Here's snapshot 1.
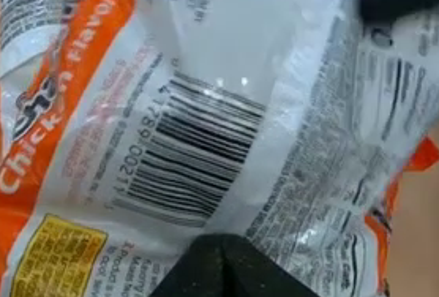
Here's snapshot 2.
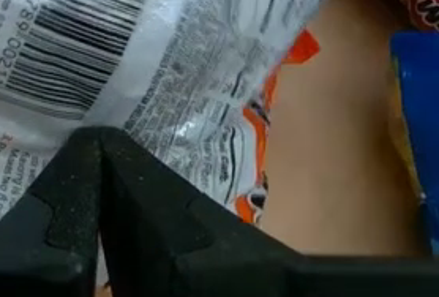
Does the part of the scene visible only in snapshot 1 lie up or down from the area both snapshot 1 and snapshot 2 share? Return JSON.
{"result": "up"}

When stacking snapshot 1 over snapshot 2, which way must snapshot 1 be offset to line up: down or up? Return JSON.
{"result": "up"}

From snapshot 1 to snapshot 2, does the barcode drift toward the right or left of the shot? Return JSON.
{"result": "left"}

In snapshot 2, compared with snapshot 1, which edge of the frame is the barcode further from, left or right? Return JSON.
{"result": "right"}

